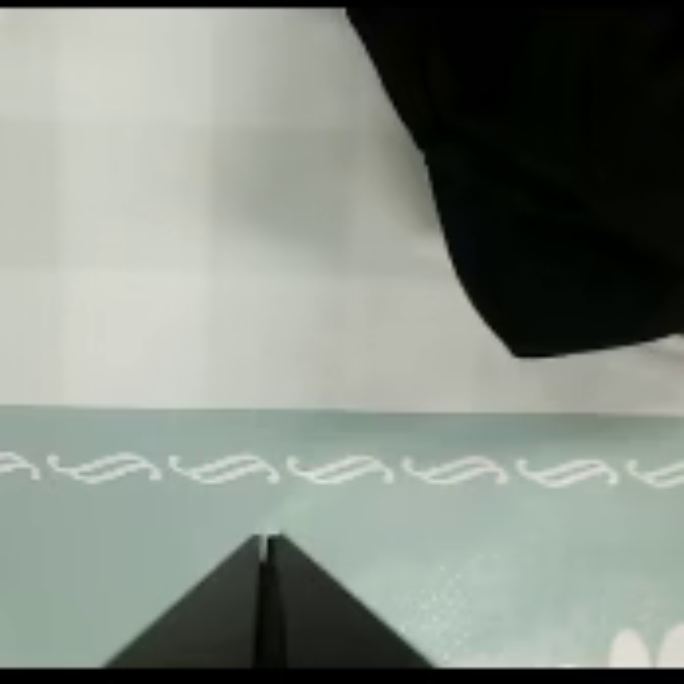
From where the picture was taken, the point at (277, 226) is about 259 mm away.
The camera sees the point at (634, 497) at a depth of 302 mm.
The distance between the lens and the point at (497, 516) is 297 mm.
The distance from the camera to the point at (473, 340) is 279 mm.
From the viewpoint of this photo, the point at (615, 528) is 304 mm away.
